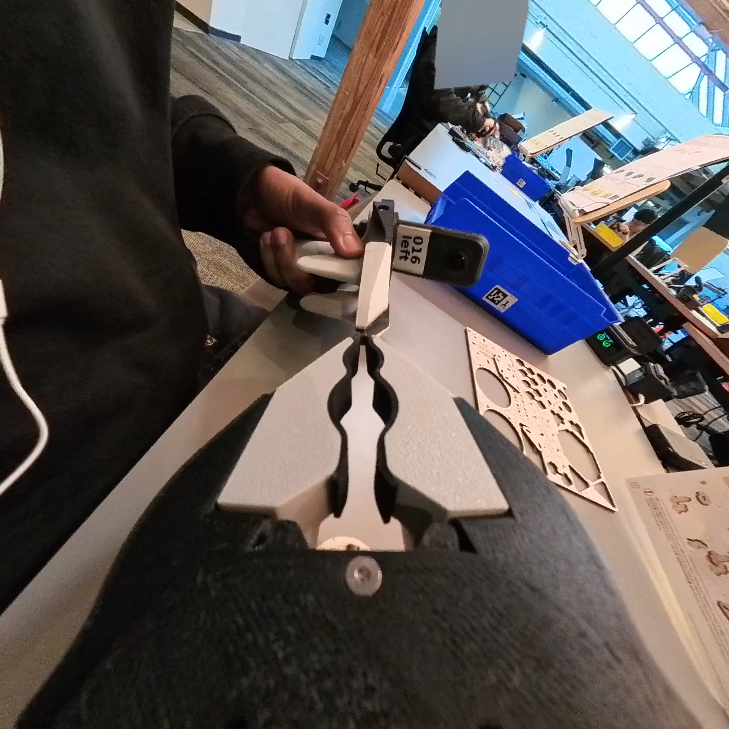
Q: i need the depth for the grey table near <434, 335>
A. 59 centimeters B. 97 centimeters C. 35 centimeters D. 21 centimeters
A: C. 35 centimeters
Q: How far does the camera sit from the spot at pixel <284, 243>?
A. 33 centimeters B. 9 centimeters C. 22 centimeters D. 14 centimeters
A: C. 22 centimeters
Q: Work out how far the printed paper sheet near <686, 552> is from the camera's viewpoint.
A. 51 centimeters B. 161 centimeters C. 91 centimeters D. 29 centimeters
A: D. 29 centimeters
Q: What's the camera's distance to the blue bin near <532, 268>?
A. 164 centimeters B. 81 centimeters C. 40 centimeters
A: C. 40 centimeters
